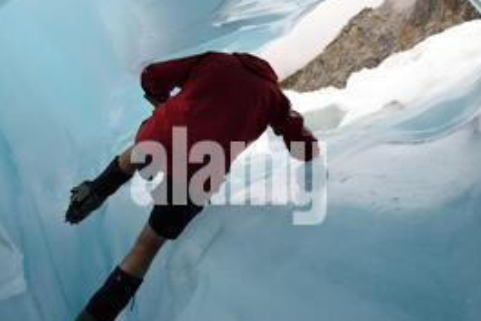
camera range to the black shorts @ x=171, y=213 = 1.76 meters
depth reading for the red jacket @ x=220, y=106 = 1.67 meters
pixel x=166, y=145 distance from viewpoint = 1.72 meters
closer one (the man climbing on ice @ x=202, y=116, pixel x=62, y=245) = The man climbing on ice @ x=202, y=116
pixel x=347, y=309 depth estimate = 1.60 meters
